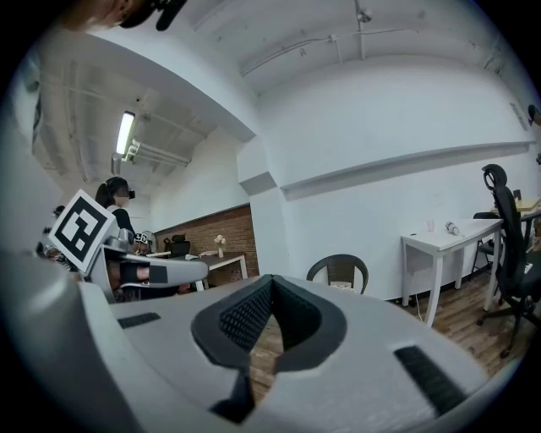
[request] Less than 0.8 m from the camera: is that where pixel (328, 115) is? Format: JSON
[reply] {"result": false}
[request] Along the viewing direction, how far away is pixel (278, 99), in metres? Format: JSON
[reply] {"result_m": 1.46}
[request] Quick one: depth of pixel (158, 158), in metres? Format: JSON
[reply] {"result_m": 2.27}
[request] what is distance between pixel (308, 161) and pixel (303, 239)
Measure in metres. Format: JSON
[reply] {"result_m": 0.84}
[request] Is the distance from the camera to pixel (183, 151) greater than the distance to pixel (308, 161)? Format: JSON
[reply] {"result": true}
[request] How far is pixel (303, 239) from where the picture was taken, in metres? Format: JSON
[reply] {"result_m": 1.39}
